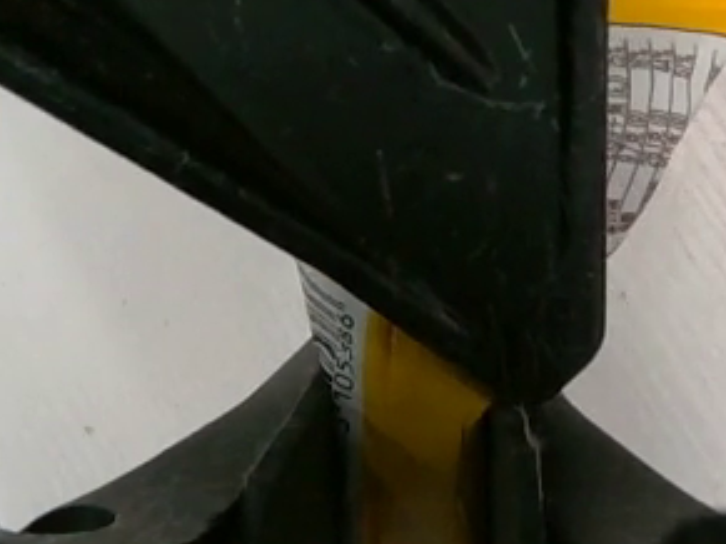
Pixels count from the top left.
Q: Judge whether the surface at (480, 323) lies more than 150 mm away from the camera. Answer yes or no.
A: no
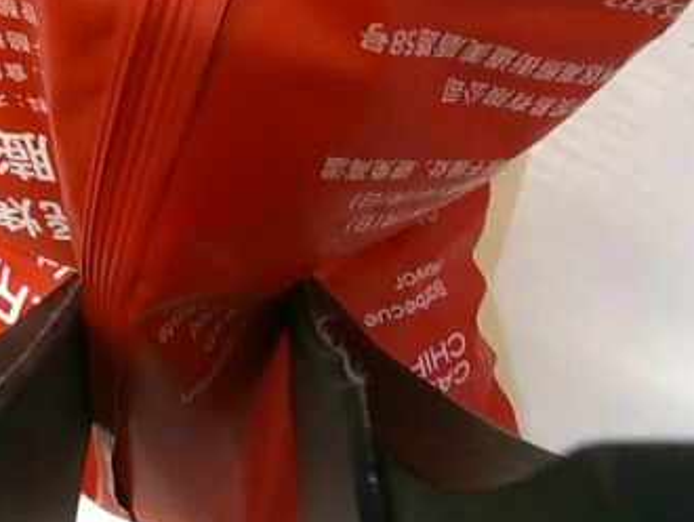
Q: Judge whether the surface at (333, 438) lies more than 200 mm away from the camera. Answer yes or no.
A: no
